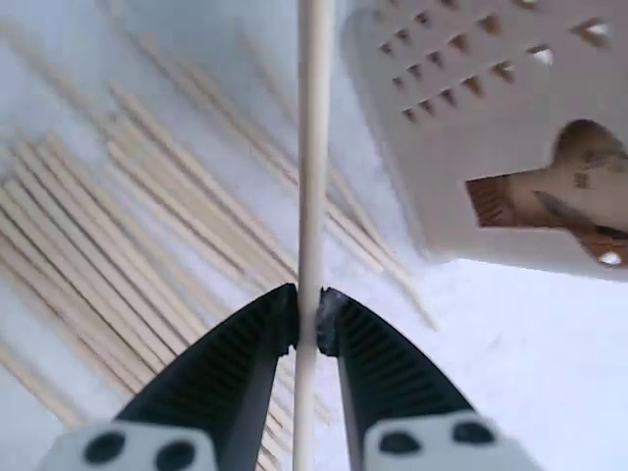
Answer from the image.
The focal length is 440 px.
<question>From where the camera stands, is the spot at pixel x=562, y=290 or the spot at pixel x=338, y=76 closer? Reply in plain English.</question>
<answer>Going with the spot at pixel x=338, y=76.</answer>
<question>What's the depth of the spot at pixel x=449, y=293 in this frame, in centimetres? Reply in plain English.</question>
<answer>It's 26.9 centimeters away.</answer>
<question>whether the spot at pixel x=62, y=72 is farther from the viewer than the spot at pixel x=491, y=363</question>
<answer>no</answer>
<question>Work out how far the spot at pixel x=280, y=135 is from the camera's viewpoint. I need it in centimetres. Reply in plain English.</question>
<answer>24.1 centimeters from the camera.</answer>
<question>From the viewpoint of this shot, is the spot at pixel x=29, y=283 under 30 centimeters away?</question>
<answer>yes</answer>
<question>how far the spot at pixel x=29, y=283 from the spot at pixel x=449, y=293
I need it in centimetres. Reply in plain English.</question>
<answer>Looks like 22.0 centimeters.</answer>
